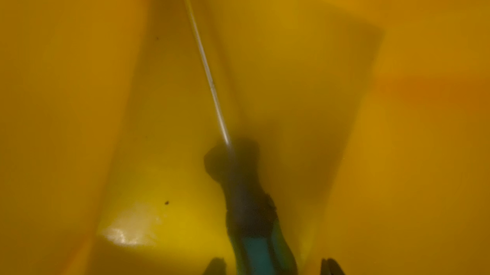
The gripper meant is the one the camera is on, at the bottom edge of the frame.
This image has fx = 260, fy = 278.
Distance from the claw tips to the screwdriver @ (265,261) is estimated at 1 centimeter.
